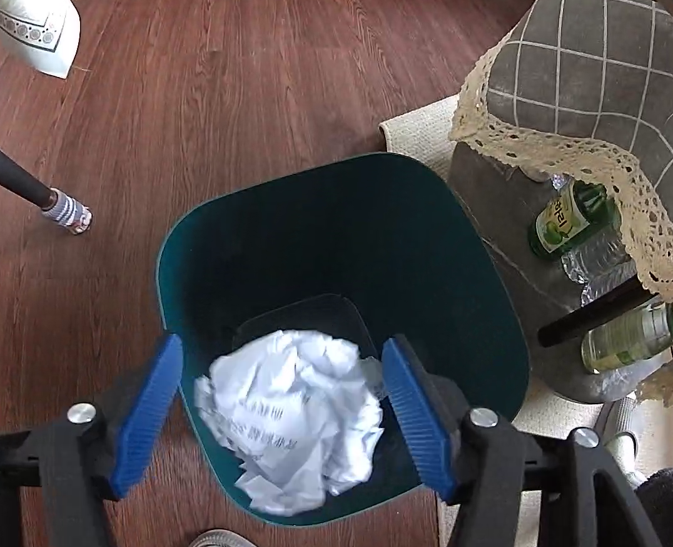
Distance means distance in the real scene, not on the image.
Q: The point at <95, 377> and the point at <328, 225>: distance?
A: My estimate is 15.0 in.
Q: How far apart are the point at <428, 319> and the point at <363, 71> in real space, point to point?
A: My estimate is 22.3 in.
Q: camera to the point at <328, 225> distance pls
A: Looks like 13.9 in.
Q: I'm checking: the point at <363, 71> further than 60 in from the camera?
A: No
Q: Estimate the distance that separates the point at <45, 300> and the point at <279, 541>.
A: It comes to 19.0 in.
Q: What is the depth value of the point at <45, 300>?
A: 18.0 in, roughly.
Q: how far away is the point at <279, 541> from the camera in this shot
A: Around 16.2 in.
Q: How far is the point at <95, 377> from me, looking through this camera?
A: About 17.3 in from the camera.
